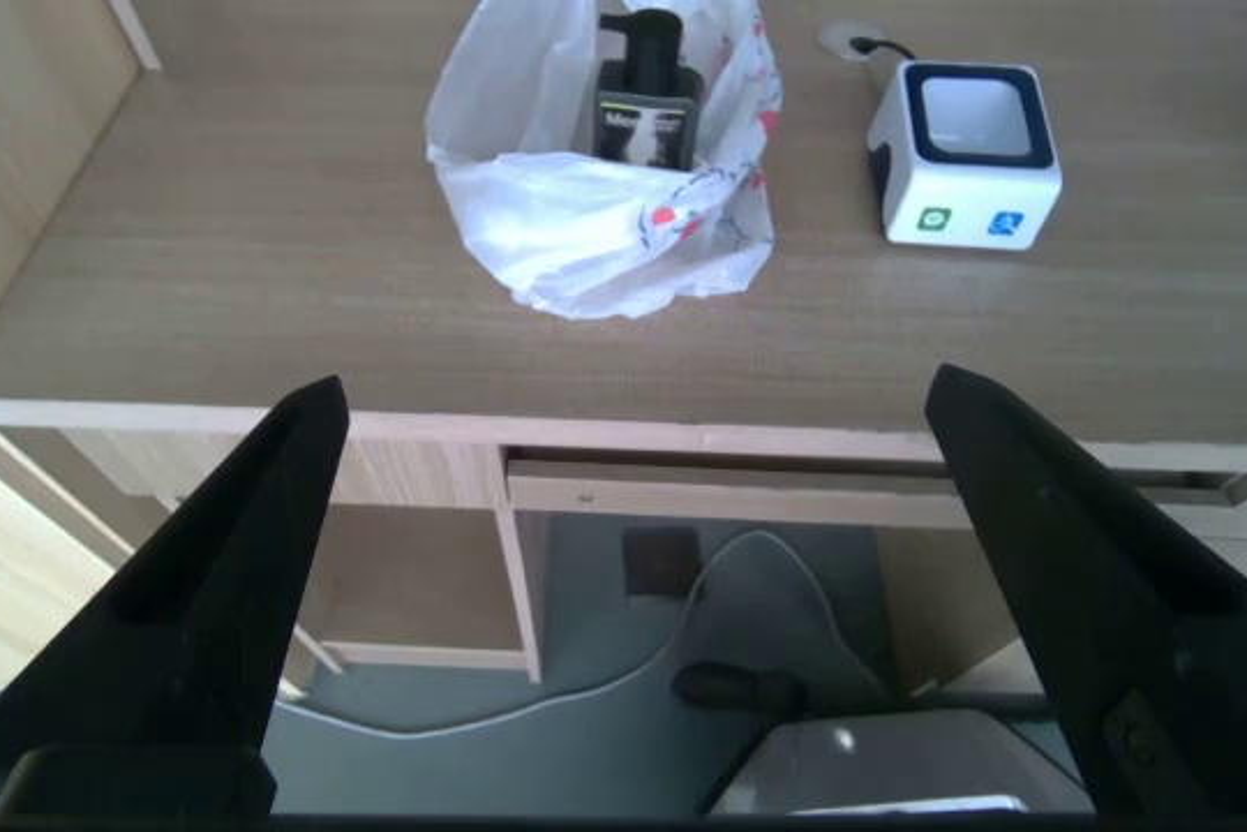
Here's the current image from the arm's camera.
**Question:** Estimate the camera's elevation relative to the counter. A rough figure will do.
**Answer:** 36 centimeters

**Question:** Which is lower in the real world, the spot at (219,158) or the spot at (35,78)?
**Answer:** the spot at (219,158)

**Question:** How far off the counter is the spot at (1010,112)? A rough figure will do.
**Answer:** 6 centimeters

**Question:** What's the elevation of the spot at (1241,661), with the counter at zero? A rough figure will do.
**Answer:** 29 centimeters

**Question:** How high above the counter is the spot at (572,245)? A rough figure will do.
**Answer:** 5 centimeters

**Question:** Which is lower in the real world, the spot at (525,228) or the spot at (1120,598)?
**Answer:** the spot at (525,228)

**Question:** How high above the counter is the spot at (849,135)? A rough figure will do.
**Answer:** 0 centimeters

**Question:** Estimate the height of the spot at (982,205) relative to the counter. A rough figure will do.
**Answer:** 4 centimeters

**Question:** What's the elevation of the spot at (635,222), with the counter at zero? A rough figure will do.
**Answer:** 7 centimeters

